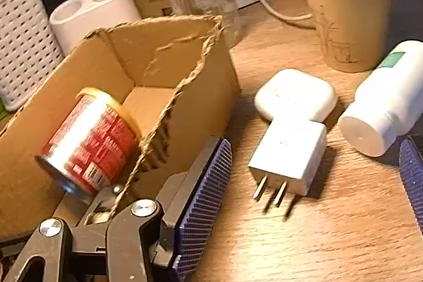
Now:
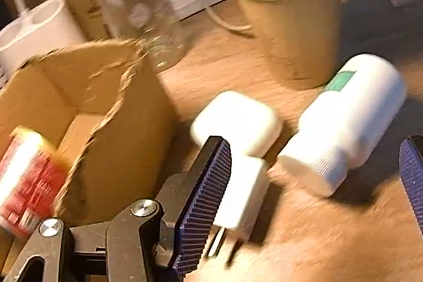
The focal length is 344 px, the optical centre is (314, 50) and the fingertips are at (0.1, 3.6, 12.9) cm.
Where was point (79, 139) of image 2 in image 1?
[143, 104]
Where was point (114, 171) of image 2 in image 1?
[187, 129]
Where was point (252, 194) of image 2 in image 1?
[313, 154]
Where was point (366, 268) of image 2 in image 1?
[410, 220]
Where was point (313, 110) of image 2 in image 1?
[370, 82]
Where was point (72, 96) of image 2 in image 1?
[133, 68]
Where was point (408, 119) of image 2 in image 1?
out of view
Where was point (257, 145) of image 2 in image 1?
[318, 112]
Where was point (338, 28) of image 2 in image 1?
[387, 21]
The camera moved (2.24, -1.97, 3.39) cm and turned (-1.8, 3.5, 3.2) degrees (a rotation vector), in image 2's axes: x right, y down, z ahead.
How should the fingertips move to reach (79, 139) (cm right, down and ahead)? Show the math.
In image 1: (143, 104)
Lens distortion: too large to triangulate
Depth ≈ 21.2 cm
Right of the camera ≈ -18.1 cm
Down from the camera ≈ 6.9 cm
From the fingertips = (right, down, depth) − fingertips = (-18.1, 6.9, 21.2) − (0.1, 3.6, 12.9) = (-18.2, 3.3, 8.3) cm
Is that point where the fingertips would close? no
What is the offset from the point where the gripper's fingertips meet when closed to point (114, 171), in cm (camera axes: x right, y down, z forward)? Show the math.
In image 1: (187, 129)
Lens distortion: too large to triangulate
Depth ≈ 14.0 cm
Right of the camera ≈ -9.8 cm
Down from the camera ≈ 5.9 cm
From the fingertips = (right, down, depth) − fingertips = (-9.8, 5.9, 14.0) − (0.1, 3.6, 12.9) = (-9.9, 2.3, 1.1) cm
Is that point where the fingertips would close? no
